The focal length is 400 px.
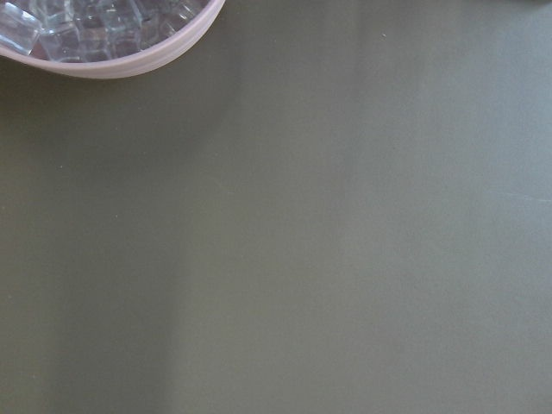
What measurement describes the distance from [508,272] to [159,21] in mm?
339

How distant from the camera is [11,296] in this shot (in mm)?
306

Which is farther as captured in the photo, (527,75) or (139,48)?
(527,75)

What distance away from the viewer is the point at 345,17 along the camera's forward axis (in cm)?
33.4

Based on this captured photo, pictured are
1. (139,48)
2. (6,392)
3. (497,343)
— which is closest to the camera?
(139,48)

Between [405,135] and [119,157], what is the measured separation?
0.771 feet

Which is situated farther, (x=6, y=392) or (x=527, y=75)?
(x=527, y=75)

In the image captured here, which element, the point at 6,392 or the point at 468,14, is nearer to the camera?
the point at 6,392

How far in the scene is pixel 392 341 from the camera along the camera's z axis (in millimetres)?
330

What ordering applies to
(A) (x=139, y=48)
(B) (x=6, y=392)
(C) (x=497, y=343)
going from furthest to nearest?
1. (C) (x=497, y=343)
2. (B) (x=6, y=392)
3. (A) (x=139, y=48)

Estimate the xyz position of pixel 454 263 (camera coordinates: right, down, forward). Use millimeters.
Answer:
(149, 49, 337)

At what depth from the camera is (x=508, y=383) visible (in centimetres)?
33.8

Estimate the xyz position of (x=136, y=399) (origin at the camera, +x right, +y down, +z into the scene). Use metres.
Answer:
(-0.110, 0.152, 0.312)

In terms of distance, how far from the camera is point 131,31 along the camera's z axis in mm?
271

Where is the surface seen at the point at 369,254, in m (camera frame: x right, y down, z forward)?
(0.077, 0.041, 0.331)

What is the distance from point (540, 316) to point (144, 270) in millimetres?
336

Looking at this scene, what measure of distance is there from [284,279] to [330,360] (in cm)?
7.7

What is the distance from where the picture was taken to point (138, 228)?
0.32m

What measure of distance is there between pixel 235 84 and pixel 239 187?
0.09 m

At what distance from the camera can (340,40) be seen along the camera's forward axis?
0.33m

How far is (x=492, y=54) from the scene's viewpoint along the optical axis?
13.56 inches

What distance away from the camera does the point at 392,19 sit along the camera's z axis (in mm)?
338

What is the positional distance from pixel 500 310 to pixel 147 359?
0.29 meters
